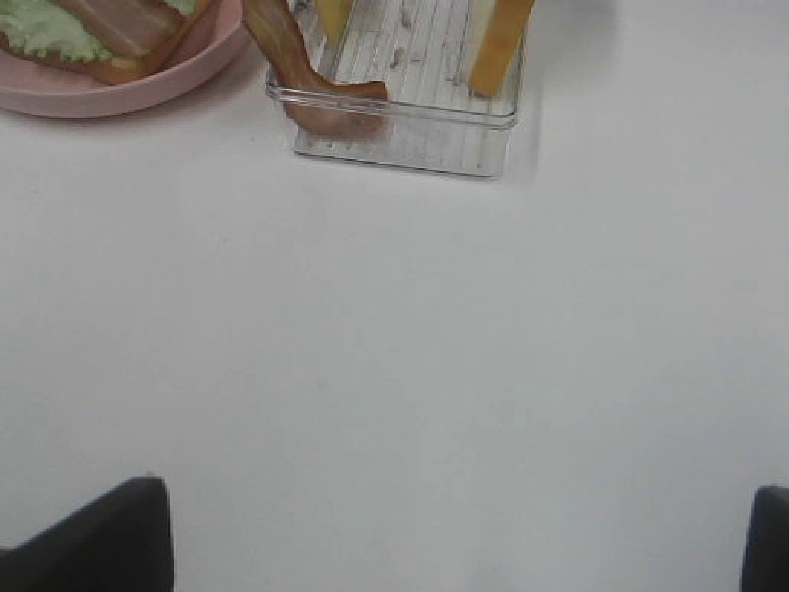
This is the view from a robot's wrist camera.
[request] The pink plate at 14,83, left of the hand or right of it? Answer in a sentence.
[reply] To center on the pink plate, the arm must translate left.
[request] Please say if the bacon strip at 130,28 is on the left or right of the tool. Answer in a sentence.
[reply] To grasp the bacon strip at 130,28, the jaws have to slide left.
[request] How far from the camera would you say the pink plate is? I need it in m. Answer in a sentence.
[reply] Seen from the camera, the pink plate lies at a depth of 0.436 m.
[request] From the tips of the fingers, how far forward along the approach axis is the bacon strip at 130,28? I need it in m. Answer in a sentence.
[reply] The bacon strip at 130,28 lies ahead of the gripper tips, along the gripper axis, by 0.371 m.
